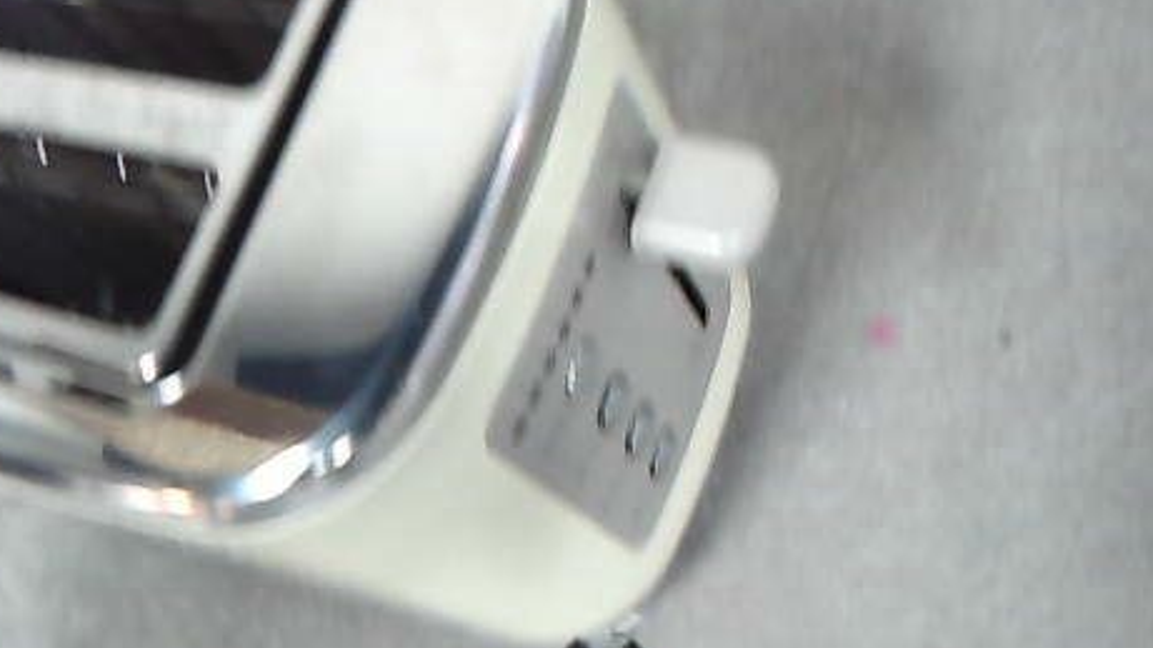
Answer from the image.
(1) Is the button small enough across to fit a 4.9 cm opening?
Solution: Yes.
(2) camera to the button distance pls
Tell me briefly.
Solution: Roughly 23.8 cm.
